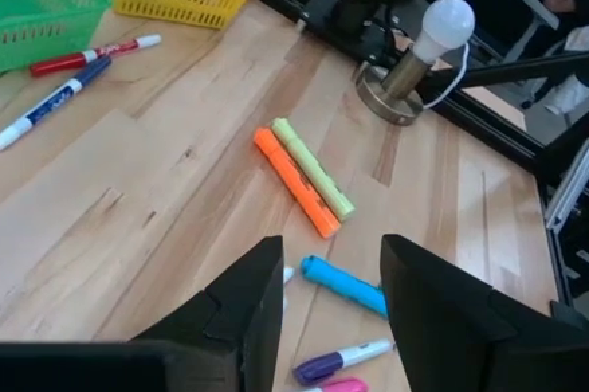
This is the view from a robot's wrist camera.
Which side of the pale green highlighter at <340, 204> needs a block so the red marker at <74, 61> can't slide sideways into it, right or left, from the camera's view?
[A] left [B] right
Answer:
[A] left
If the gripper and the red marker at <74, 61> were listed in the camera's left-to-right order, would the red marker at <74, 61> come first?
[A] yes [B] no
Answer:
[A] yes
If the image centre were the origin and the x-axis pointed left, would the blue-and-white marker at <8, 136>'s x value be positive or negative?
[A] negative [B] positive
Answer:
[B] positive
A gripper heading camera-right to come level with the blue-and-white marker at <8, 136> halts here. Which error is this, stopped short or overshot?
[A] stopped short [B] overshot
Answer:
[B] overshot
